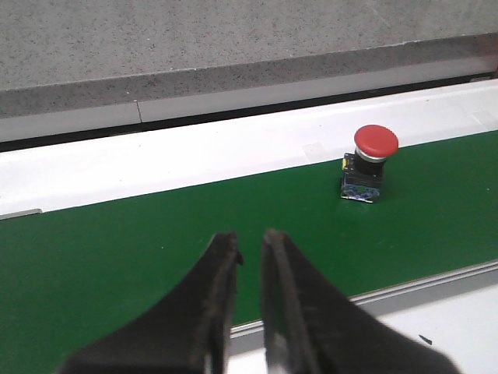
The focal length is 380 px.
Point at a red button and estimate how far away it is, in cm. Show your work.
Pixel: (377, 142)
Opposite edges: (355, 141), (398, 141)
Span in pixels = 398 − 355 = 43 px
Real span ≈ 3.7 cm
Distance = focal length × real span / span in pixels = 380 × 3.7 / 43 = 32.7 cm
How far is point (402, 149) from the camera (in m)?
0.43
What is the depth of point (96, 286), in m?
0.32
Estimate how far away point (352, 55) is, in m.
0.52
